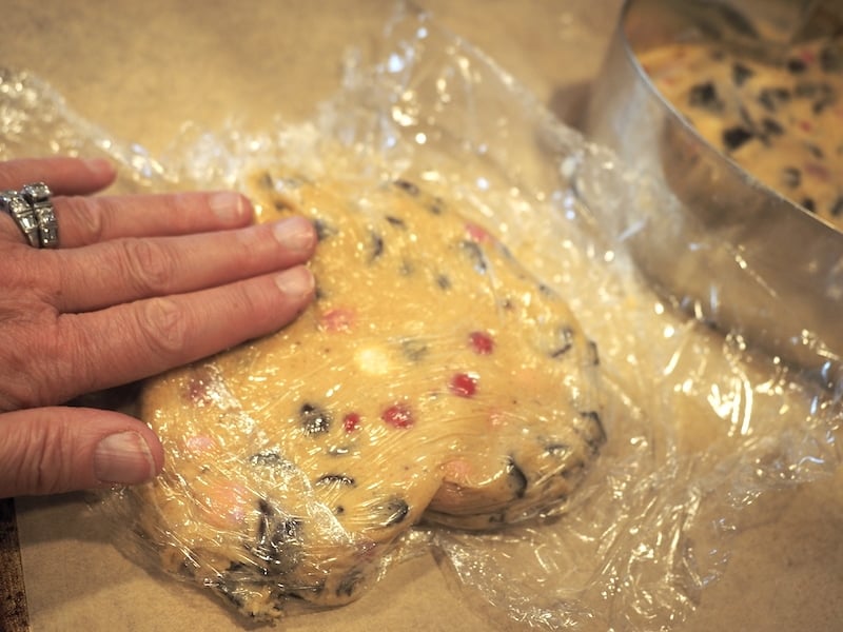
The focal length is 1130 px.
more distant: the spot at <241, 454> or the spot at <8, 106>:
The spot at <8, 106>
more distant: the silver ring band at <42, 213> or the spot at <694, 172>:
The spot at <694, 172>
d(the silver ring band at <42, 213>, the spot at <241, 454>):
3 inches
3D distance between the spot at <694, 172> and the spot at <8, 106>:
9 inches
estimated depth of the spot at <832, 253>:
13 inches
